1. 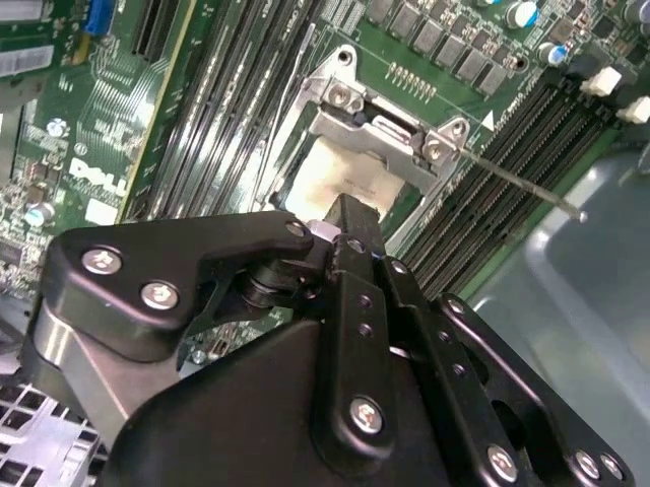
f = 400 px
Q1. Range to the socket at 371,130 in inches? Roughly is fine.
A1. 6in.

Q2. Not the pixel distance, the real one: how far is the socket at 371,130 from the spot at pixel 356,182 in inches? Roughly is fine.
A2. 1in.

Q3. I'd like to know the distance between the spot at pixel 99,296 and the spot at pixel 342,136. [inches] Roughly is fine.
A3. 5in.

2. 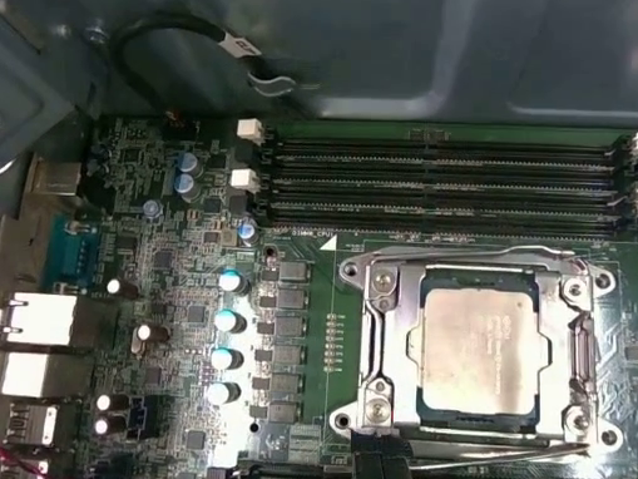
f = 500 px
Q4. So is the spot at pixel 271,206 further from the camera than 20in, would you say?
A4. No.

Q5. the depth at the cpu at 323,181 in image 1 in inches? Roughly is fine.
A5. 7in.

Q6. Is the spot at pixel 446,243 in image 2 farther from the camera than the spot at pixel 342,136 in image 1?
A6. Yes.

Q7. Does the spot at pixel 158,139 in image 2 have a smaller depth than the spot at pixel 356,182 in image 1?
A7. No.

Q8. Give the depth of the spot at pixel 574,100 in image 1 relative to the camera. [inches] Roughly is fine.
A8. 6in.

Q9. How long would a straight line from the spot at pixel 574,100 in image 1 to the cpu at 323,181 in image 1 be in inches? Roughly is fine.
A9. 4in.

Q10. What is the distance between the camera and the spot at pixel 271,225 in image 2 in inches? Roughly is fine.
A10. 8in.

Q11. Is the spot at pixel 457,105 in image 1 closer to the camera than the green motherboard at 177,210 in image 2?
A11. Yes.

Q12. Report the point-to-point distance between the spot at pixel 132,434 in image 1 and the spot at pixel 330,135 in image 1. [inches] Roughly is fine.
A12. 5in.

